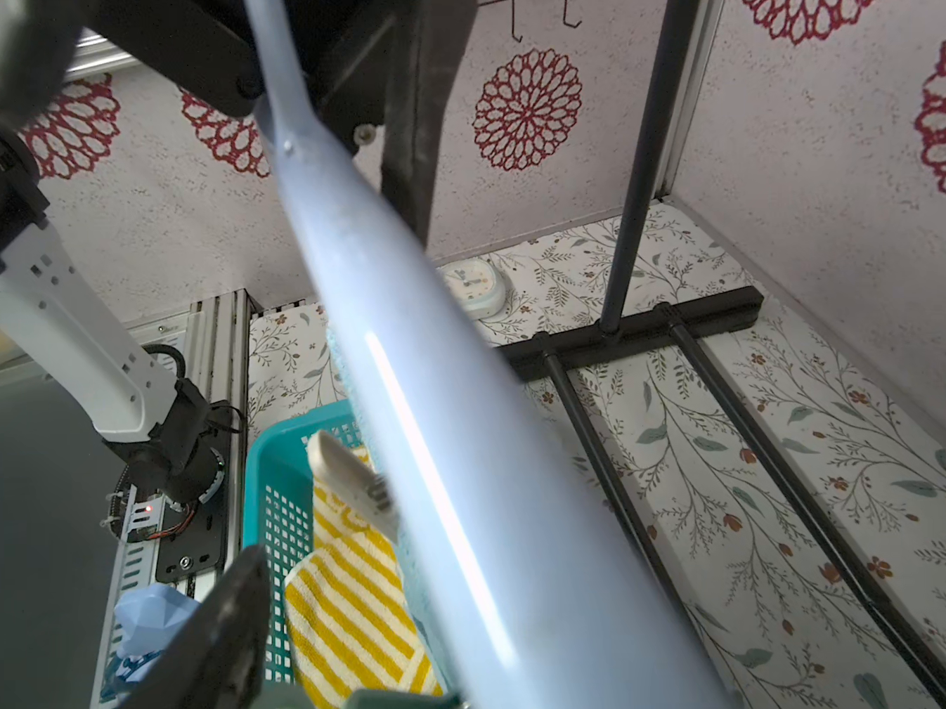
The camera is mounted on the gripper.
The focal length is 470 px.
- Seen from my wrist camera, is the striped towel seen at column 350, row 626 above or below my line, and how far? Measure in m. Format: JSON Use signs: + is up.
- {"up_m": -0.300}
- Lateral shift needed to align the end effector with the striped towel seen at column 350, row 626? Measure in m. Format: JSON Count right as positive.
- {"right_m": -0.045}
- How much approach distance remains between the fingertips and the striped towel seen at column 350, row 626? Measure in m. Format: JSON
- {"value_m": 0.171}
